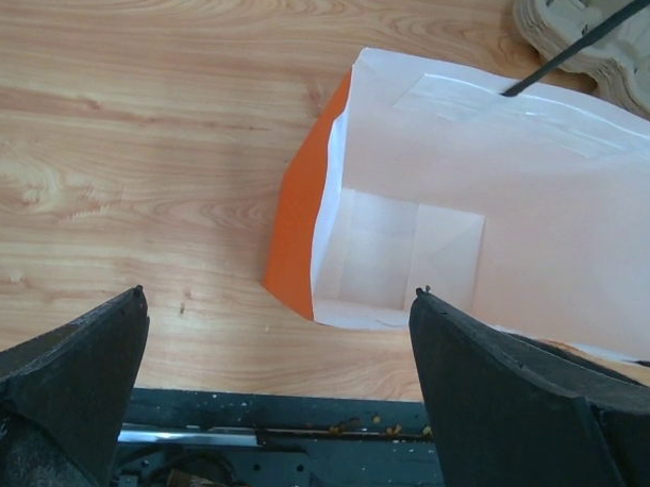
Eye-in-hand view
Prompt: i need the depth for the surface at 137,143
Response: 41.5 cm.

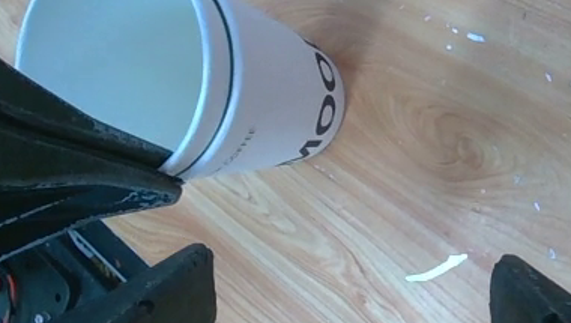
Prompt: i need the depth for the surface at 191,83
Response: 28.4 cm.

